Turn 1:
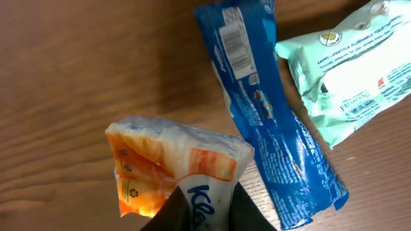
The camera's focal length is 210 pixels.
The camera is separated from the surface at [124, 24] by 6.9 inches.
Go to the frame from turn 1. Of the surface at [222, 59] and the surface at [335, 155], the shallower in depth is the surface at [222, 59].
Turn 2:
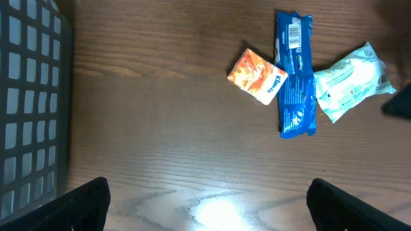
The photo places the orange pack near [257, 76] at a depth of 11.8 inches.
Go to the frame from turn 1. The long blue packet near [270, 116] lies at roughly 5.2 inches from the camera.
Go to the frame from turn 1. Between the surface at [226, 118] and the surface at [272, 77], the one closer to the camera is the surface at [272, 77].
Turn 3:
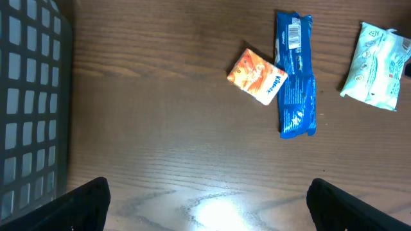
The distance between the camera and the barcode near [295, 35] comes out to 11.7 inches.
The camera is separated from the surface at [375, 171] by 13.0 inches.
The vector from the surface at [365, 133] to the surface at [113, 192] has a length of 16.4 inches.
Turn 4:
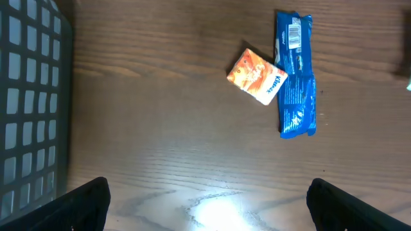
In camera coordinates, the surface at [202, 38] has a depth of 12.9 inches.
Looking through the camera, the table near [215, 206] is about 13.2 inches away.
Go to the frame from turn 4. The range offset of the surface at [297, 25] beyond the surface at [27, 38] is 2.8 inches.
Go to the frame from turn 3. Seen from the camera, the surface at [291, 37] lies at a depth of 11.8 inches.
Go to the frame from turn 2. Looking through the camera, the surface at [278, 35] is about 12.4 inches away.
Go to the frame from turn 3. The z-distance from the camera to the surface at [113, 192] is 13.2 inches.
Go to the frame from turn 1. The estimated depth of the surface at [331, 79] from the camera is 5.0 inches.
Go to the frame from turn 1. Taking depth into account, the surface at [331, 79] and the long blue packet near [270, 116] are 1.7 inches apart.
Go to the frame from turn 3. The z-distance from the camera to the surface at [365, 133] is 13.0 inches.
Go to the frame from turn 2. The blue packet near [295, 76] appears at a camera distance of 11.7 inches.
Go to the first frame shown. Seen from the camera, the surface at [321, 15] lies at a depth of 6.2 inches.
